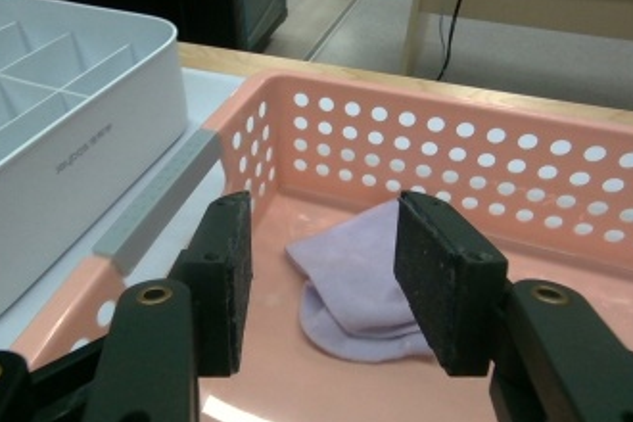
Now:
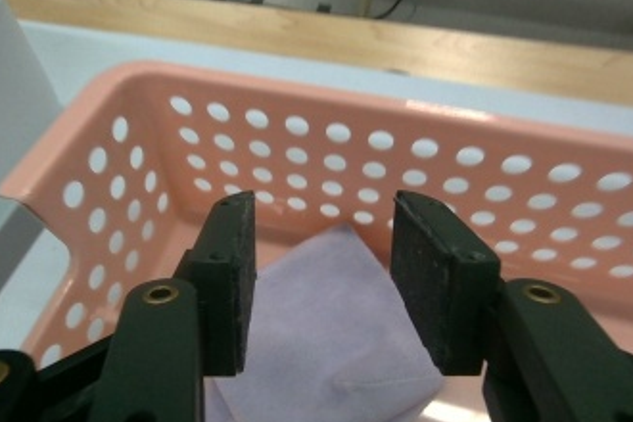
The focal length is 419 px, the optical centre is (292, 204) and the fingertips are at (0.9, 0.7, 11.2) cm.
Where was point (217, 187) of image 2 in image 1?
[311, 165]
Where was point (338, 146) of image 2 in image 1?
[406, 129]
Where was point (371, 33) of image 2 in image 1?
[418, 87]
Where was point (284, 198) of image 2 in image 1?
[360, 175]
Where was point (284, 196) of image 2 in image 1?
[360, 173]
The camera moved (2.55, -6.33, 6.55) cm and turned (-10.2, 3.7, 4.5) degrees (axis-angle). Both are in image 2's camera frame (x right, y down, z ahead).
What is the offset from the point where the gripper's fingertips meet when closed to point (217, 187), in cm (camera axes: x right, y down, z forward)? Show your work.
Match in image 1: (311, 165)
Lens distortion: small
Corrected for the turn = (311, 165) rotated by (10.2, -3.7, -4.5) degrees = (278, 87)
Parallax in y = 87 - 187 = -100 px
Pixels from centre = 87 - 204 = -117 px
Depth = (focal length * move down - pixels from centre * move ahead) / parallax = (419 * (-6.33) - (-117) * 6.55) / (-100) = (-2652.27 - (-766.35)) / (-100) = -1885.92 / (-100) = 18.9 cm
Right of the camera = (x - centre x) * depth / focal length = (217 - 292) * 18.9 / 419 = -3.4 cm
Down from the camera = (y - centre y) * depth / focal length = (187 - 204) * 18.9 / 419 = -0.8 cm
From the fingertips = (right, down, depth) - fingertips = (-3.4, -0.8, 18.9) - (0.9, 0.7, 11.2) = (-4.3, -1.5, 7.7) cm
Would the fingertips close on that exact spot? no
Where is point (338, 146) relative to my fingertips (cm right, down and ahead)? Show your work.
Match in image 1: (406, 129)
Lens distortion: small
Corrected for the turn = (406, 129) rotated by (10.2, -3.7, -4.5) degrees = (373, 42)
Parallax in y = 42 - 146 = -104 px
Pixels from centre = 42 - 204 = -162 px
Depth = (focal length * move down - pixels from centre * move ahead) / parallax = (419 * (-6.33) - (-162) * 6.55) / (-104) = (-2652.27 - (-1061.1)) / (-104) = -1591.17 / (-104) = 15.3 cm
Right of the camera = (x - centre x) * depth / focal length = (338 - 292) * 15.3 / 419 = 1.7 cm
Down from the camera = (y - centre y) * depth / focal length = (146 - 204) * 15.3 / 419 = -2.1 cm
From the fingertips = (right, down, depth) - fingertips = (1.7, -2.1, 15.3) - (0.9, 0.7, 11.2) = (0.8, -2.8, 4.1) cm
Would the fingertips close on that exact spot? no
